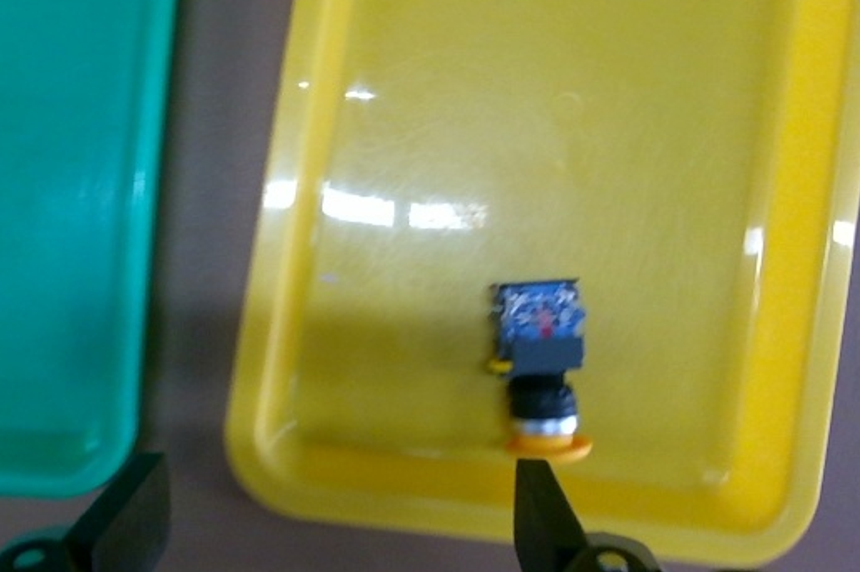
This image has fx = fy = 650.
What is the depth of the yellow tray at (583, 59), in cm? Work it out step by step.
Actual span: about 26.3 cm
Opposite edges: (274, 140), (854, 216)
Span in the image = sqrt((854 - 274)^2 + (216 - 140)^2) = 585 px
Distance from the camera = focal length * actual span / span in the image = 650 * 26.3 / 585 = 29.2 cm
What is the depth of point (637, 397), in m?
0.31
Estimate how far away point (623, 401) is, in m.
0.31
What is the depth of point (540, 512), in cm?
12.5
